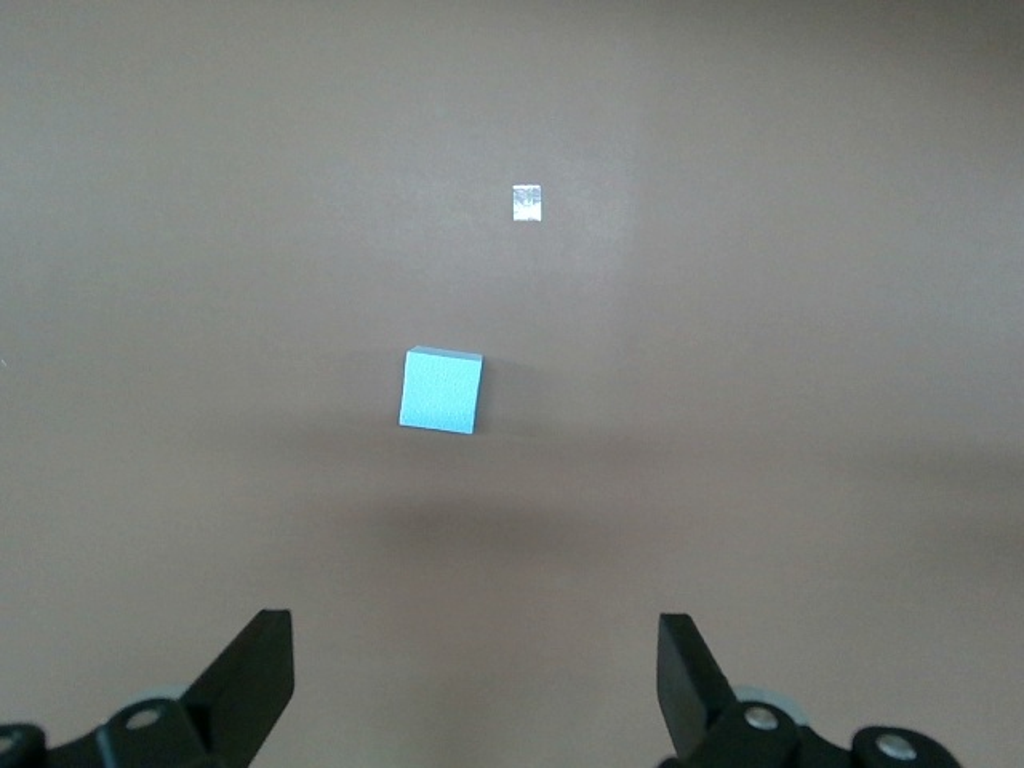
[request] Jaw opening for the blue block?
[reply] I'd say 60 millimeters.
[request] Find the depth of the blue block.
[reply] The depth is 503 millimeters.
